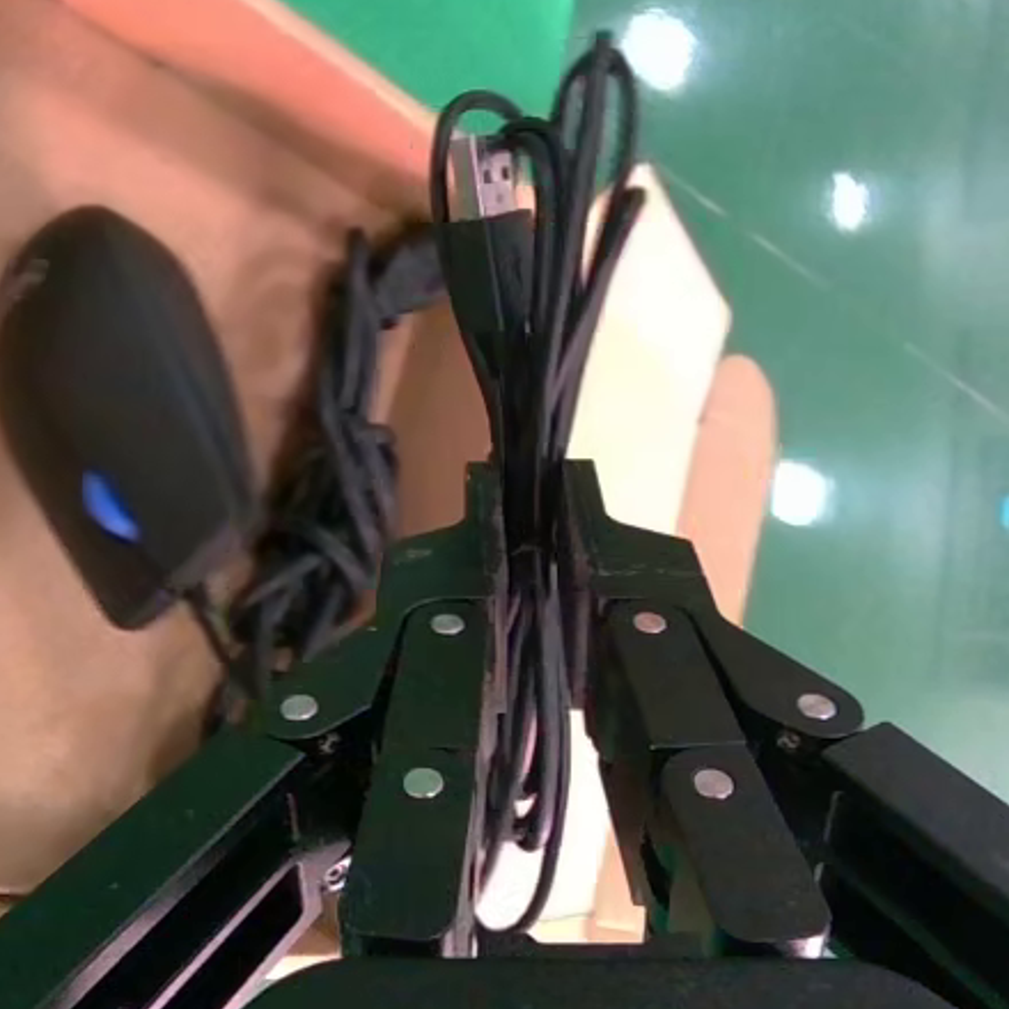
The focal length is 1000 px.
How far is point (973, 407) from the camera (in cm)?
218.0
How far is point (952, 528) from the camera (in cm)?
212.1
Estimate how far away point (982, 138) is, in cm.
219.1
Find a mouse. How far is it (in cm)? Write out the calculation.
Location: (106, 363)
Opposite edges: (45, 222), (188, 590)
Span in pixels = sqrt((188 - 45)^2 + (590 - 222)^2) = 395 px
Actual span: about 9.9 cm
Depth = focal length * actual span / span in pixels = 1000 * 9.9 / 395 = 25.1 cm
